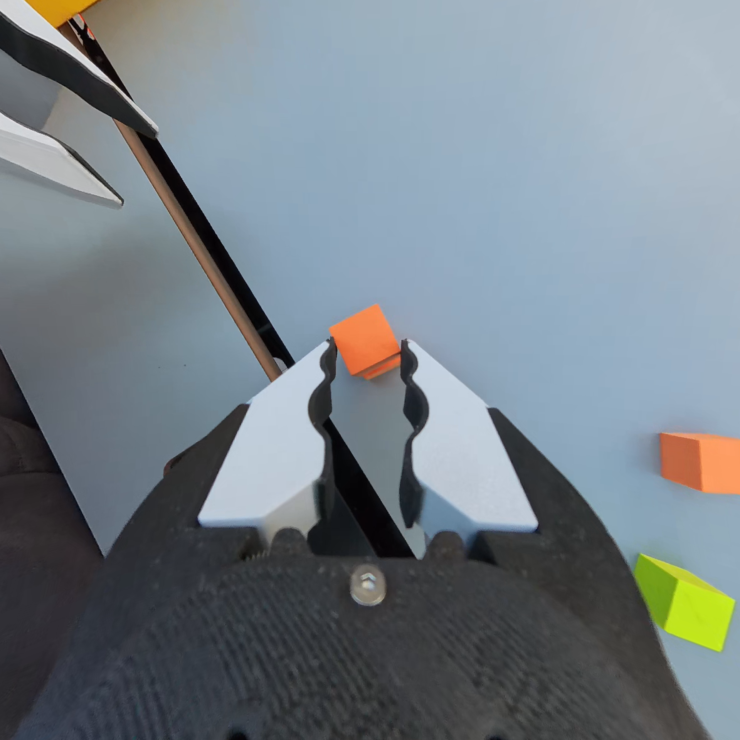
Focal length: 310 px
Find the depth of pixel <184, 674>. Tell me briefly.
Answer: Looks like 41 mm.
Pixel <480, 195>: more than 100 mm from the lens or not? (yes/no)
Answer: Yes
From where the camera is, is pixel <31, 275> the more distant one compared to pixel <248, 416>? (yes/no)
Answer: Yes
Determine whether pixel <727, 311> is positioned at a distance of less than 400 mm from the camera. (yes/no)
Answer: Yes
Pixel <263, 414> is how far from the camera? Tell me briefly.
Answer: Its depth is about 90 mm.
